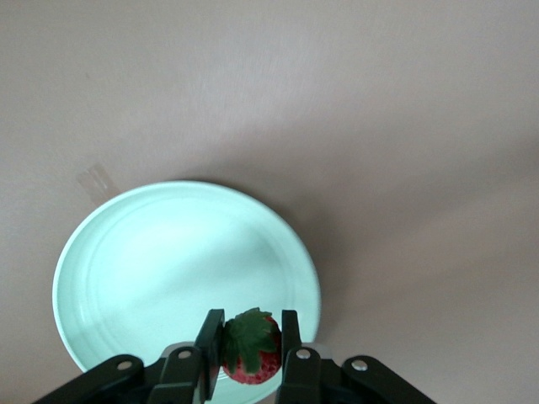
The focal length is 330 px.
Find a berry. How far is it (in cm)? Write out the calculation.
Pixel: (248, 346)
Edges: (250, 309), (250, 384)
Apparent span = 384 - 309 = 75 px
Physical span ≈ 3.1 cm
Distance from the camera = focal length * physical span / apparent span = 330 * 3.1 / 75 = 13.6 cm
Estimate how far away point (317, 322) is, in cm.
25.1
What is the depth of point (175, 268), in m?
0.260
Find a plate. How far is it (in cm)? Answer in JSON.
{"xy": [151, 269], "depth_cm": 25.9}
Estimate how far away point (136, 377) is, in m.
0.106
